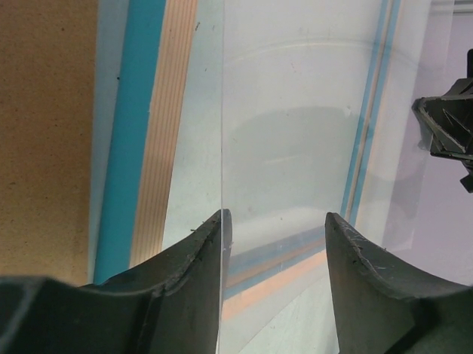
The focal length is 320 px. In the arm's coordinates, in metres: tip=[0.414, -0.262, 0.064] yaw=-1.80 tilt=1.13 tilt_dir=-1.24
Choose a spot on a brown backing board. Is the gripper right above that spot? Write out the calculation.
Brown backing board: at (44, 29)
Where the gripper would land: (195, 197)
Gap right in the picture ≈ -0.056 m
Gap up in the picture ≈ 0.079 m
Picture right, in the arm's axes = (cos(yaw), sin(yaw)) = (cos(-1.80), sin(-1.80)) = (-0.227, -0.974)
Picture up, in the arm's axes = (-sin(yaw), cos(yaw)) = (0.974, -0.227)
Move = gap right × picture right + gap up × picture up = -0.056 × (-0.227, -0.974) + 0.079 × (0.974, -0.227) = (0.090, 0.037) m
New position = tip + move = (0.414, -0.262) + (0.090, 0.037) = (0.504, -0.225) m
Length of the move = √(0.090² + 0.037²) = 0.097 m
Lined up (within 0.02 m)? 0.097 ≥ 0.02, so no
